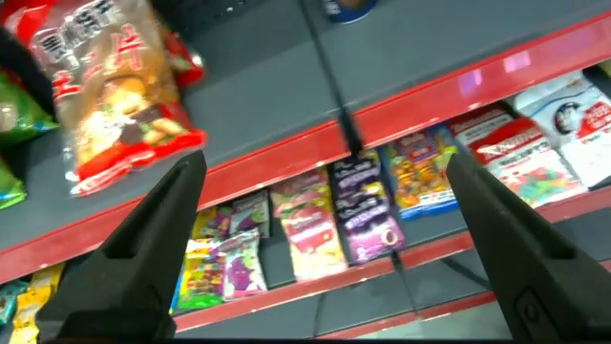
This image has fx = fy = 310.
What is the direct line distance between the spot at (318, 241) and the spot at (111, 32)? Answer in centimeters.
Approximately 49.2cm.
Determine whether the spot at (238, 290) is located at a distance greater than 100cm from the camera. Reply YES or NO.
NO.
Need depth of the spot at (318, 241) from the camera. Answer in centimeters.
Approximately 65.7cm.
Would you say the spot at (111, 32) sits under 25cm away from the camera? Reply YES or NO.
NO.
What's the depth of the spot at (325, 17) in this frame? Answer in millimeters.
Approximately 394mm.
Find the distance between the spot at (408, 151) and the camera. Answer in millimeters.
Approximately 667mm.
